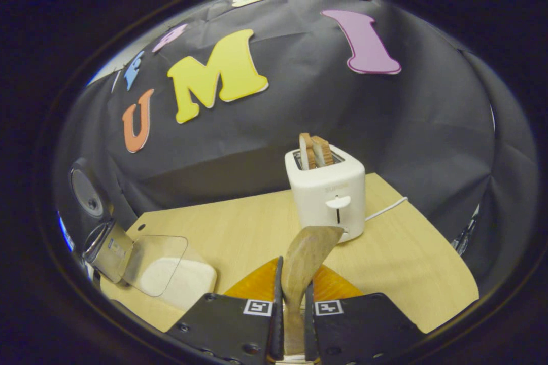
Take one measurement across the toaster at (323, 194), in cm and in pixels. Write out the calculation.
Physical size ≈ 11.6 cm
Edges: (294, 199), (365, 189)
Size in pixels = √((365 − 294)² + (199 − 189)²) = 72 px
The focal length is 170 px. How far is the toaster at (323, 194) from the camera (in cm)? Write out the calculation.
Distance from the camera = focal length × physical size / size in pixels = 170 × 11.6 / 72 = 27.4 cm
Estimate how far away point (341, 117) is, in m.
0.379
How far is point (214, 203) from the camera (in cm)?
56.4
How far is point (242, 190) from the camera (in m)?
0.555
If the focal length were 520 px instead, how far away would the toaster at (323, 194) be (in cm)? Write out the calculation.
Distance from the camera = focal length × physical size / size in pixels = 520 × 11.6 / 72 = 83.8 cm
